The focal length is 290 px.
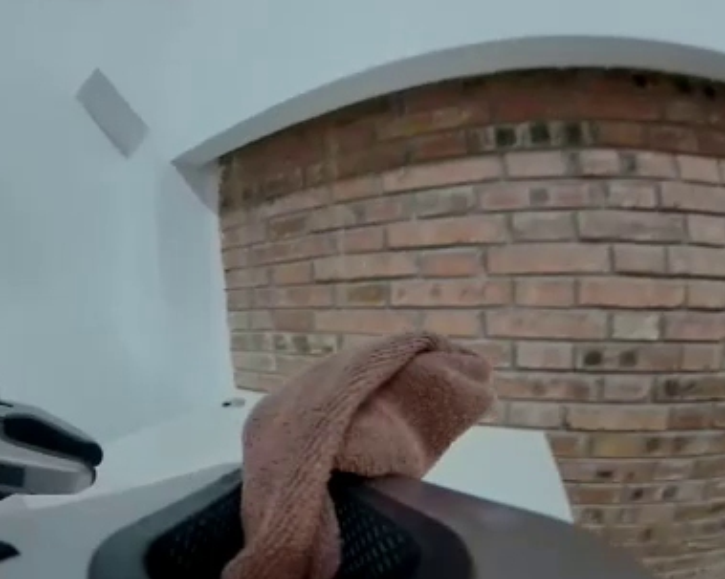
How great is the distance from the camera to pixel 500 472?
421 millimetres

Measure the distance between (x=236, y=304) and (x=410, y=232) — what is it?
1.689 feet

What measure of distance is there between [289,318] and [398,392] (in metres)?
0.656

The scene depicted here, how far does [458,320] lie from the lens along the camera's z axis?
59.7cm

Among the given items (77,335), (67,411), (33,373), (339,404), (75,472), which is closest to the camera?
(339,404)

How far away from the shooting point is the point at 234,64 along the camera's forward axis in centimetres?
57.5

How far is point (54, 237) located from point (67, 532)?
0.656 metres

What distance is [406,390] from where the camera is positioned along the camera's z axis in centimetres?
9.9

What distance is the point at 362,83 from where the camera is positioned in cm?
52.5

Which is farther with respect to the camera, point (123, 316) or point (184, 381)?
point (184, 381)

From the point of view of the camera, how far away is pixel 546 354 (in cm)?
54.3

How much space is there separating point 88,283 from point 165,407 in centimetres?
39.0

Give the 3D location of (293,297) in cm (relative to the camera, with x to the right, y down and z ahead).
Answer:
(-17.1, 1.7, 71.9)

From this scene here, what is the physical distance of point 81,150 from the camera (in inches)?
20.37

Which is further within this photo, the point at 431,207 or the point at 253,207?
the point at 253,207

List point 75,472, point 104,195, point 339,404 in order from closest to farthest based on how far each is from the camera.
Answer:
1. point 339,404
2. point 75,472
3. point 104,195

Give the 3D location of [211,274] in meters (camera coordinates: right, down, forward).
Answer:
(-0.434, -0.053, 0.771)

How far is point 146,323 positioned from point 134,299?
8.0 cm

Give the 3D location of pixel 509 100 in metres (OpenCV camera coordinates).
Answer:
(0.313, -0.381, 0.546)

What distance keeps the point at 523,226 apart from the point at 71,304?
3.312 ft

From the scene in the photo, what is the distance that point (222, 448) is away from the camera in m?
0.459

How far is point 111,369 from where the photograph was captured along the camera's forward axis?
20.08 inches

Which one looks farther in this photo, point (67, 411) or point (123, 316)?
point (123, 316)
